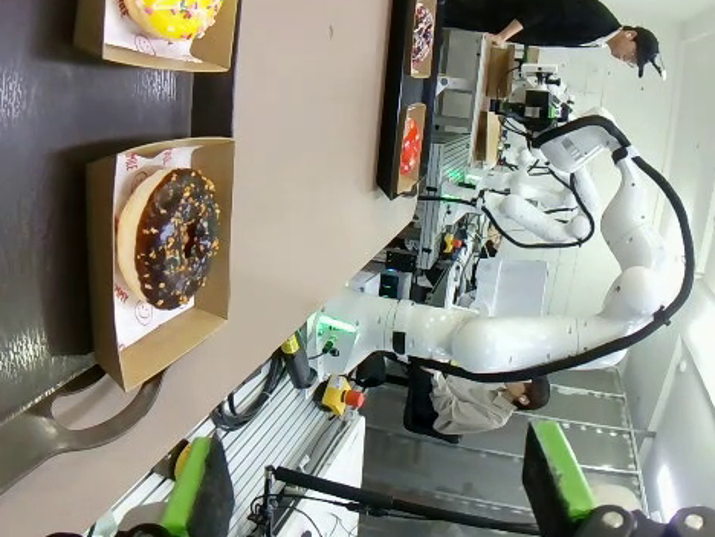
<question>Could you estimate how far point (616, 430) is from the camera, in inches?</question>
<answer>Roughly 165.8 in.</answer>
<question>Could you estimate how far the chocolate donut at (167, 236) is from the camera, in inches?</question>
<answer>Roughly 13.0 in.</answer>
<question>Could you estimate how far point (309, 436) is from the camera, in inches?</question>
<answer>Roughly 47.7 in.</answer>
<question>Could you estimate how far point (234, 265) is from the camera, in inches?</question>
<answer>Roughly 19.7 in.</answer>
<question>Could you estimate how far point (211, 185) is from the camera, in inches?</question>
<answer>Roughly 14.6 in.</answer>
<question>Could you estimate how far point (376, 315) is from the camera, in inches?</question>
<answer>Roughly 44.1 in.</answer>
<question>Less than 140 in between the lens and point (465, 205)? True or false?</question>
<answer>True.</answer>
